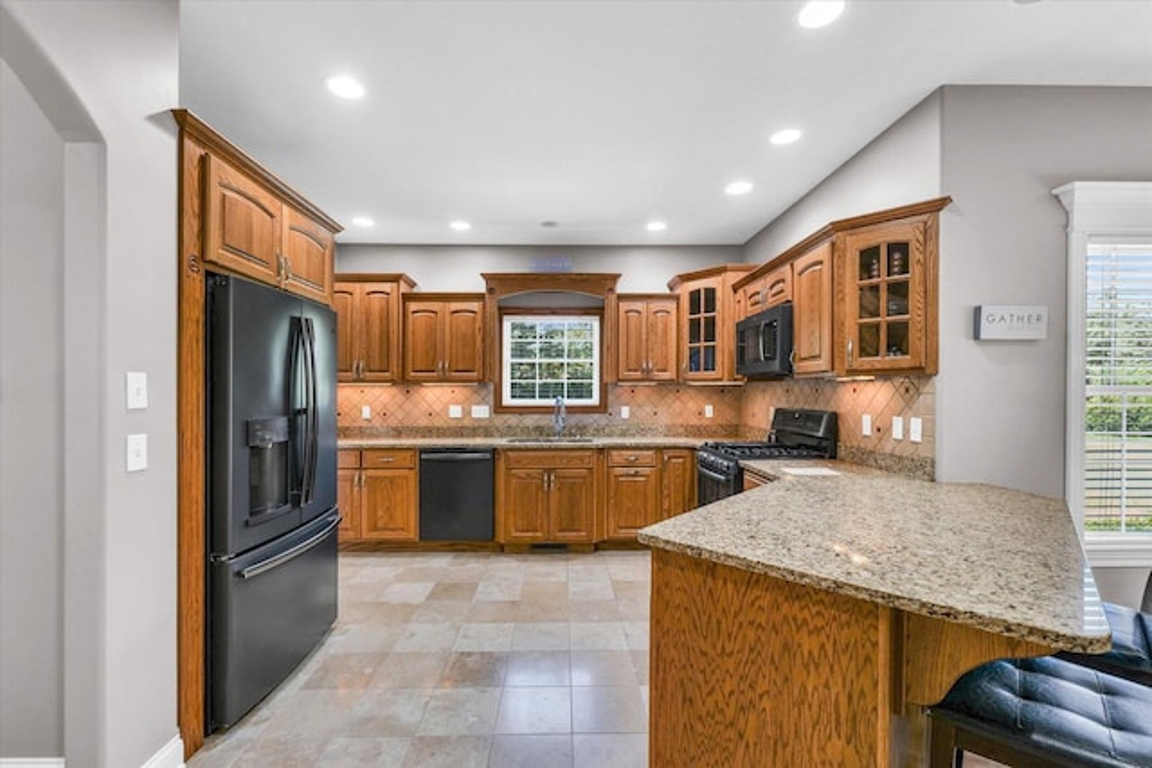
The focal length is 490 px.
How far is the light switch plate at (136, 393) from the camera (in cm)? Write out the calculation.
Opposite edges: (136, 371), (137, 410)
True size ≈ 12.6 cm
Apparent size = √((137 − 136)² + (410 − 371)²) = 39 px
Distance = focal length × true size / apparent size = 490 × 12.6 / 39 = 158.3 cm
